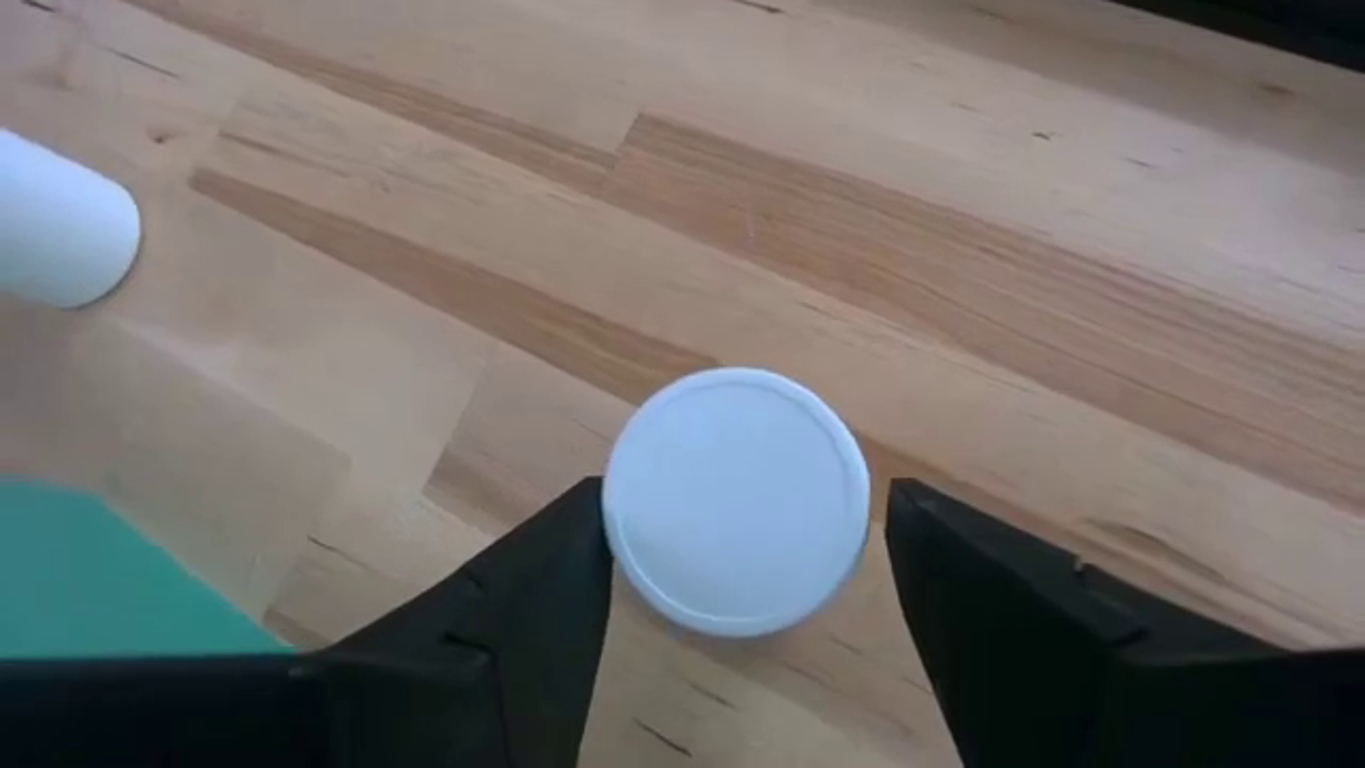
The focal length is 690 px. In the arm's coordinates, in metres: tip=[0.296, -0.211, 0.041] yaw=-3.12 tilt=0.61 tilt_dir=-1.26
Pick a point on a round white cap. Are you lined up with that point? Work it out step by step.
Round white cap: at (638, 560)
Where the gripper would land if lowered straight down: (761, 502)
Offset right in the image ≈ -0.015 m
Offset up in the image ≈ -0.009 m
Image right, in the arm's axes = (cos(yaw), sin(yaw)) = (cos(-3.12), sin(-3.12)) = (-1.000, -0.022)
Image up, in the arm's axes = (-sin(yaw), cos(yaw)) = (0.022, -1.000)
Move = offset right · image right + offset up · image up = -0.015 · (-1.000, -0.022) + (-0.009) · (0.022, -1.000) = (0.015, 0.009) m
New position = tip + move = (0.296, -0.211) + (0.015, 0.009) = (0.311, -0.202) m
Distance to move = √(0.015² + 0.009²) = 0.017 m
Lined up (within 0.02 m)? 0.017 < 0.02, so yes
